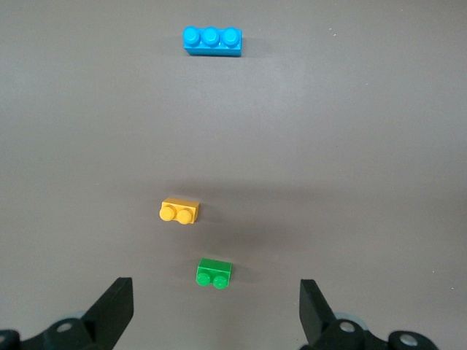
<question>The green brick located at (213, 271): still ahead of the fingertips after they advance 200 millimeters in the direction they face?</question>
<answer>yes</answer>
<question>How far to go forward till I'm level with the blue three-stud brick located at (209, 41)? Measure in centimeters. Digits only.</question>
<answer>31</answer>
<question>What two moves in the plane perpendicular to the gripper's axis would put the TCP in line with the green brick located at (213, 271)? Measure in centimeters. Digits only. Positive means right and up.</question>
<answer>[-3, -14]</answer>
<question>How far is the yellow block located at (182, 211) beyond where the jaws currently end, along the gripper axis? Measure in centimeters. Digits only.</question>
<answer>34</answer>
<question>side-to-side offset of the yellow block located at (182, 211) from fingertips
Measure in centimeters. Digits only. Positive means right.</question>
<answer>-8</answer>
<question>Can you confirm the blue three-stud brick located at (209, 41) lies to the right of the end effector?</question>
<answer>no</answer>
